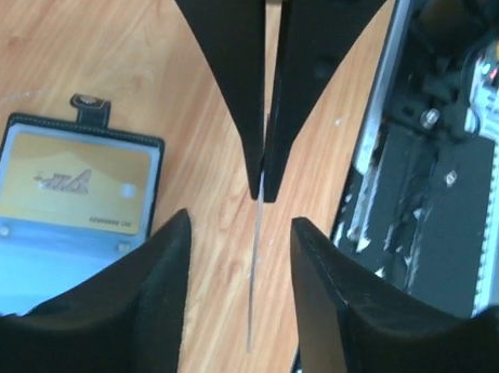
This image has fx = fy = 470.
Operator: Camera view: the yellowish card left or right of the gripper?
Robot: left
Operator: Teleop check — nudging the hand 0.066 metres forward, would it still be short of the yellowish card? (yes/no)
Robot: yes
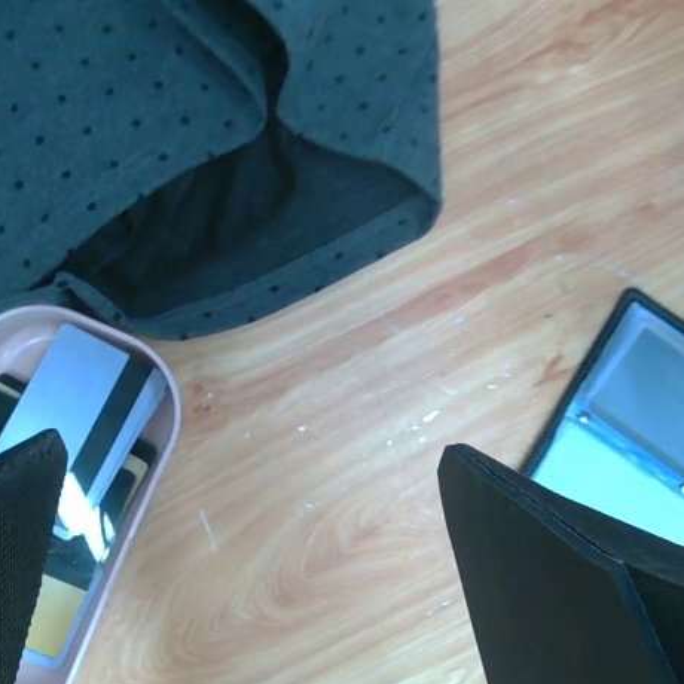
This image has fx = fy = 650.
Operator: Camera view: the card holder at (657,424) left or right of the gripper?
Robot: right
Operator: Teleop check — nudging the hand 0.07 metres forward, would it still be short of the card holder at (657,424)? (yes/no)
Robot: yes
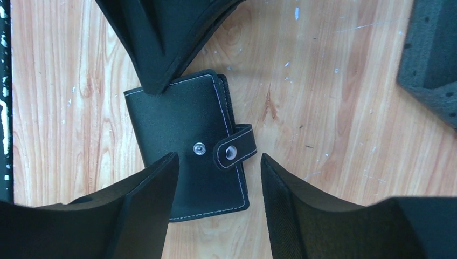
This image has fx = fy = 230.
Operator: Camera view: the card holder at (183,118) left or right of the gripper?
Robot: left
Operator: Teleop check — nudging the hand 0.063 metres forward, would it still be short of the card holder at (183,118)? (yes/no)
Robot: no
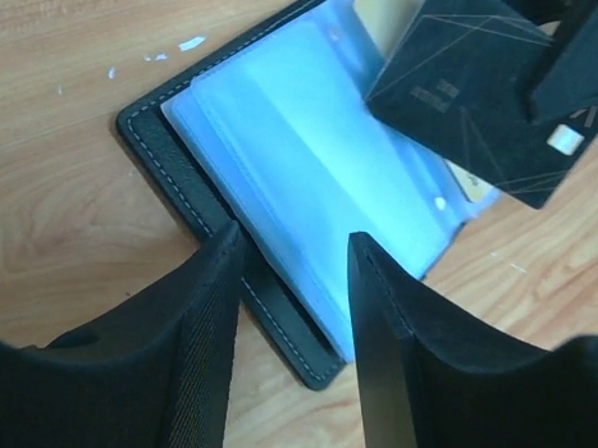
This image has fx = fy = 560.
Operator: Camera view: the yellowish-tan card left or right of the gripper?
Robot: right
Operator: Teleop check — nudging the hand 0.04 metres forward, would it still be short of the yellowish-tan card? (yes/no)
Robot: yes
